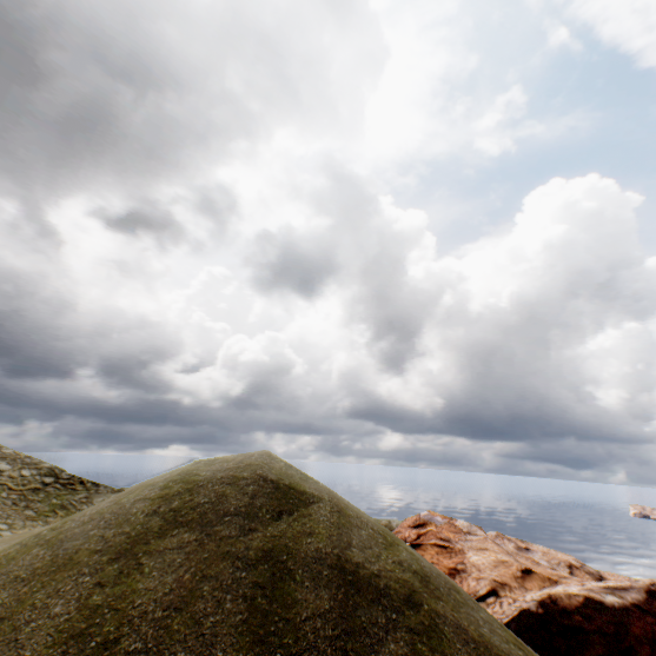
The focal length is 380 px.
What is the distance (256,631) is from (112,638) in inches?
91.4

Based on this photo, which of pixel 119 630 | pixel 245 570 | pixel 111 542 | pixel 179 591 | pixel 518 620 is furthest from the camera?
pixel 518 620

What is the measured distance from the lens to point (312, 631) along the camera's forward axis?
6625 mm

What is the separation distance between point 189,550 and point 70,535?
9.96 ft

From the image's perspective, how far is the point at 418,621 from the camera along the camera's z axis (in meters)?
7.44

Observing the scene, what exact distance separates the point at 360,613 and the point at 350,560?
116 centimetres

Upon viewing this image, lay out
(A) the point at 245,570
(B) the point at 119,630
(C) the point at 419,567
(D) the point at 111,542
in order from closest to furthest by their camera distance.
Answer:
(B) the point at 119,630 < (A) the point at 245,570 < (D) the point at 111,542 < (C) the point at 419,567

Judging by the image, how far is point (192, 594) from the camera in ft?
23.0

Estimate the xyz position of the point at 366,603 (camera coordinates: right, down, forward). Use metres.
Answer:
(0.76, 5.50, 7.42)

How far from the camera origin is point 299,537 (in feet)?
28.3

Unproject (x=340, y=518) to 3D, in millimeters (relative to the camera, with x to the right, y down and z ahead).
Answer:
(336, 5040, 9742)

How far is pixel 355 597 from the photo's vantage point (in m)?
7.45

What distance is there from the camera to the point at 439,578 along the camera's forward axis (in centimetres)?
968

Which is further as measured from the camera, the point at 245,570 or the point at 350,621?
the point at 245,570

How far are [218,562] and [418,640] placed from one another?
410cm

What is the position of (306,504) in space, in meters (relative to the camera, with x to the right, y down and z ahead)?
(-0.56, 4.77, 9.95)

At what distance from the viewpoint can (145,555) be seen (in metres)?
7.89

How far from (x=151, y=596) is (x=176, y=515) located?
2.14 m

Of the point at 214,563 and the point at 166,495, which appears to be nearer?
the point at 214,563

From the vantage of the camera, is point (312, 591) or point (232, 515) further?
point (232, 515)

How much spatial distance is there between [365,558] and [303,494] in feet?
7.88

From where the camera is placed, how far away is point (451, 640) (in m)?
7.33

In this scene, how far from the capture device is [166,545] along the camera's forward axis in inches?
320
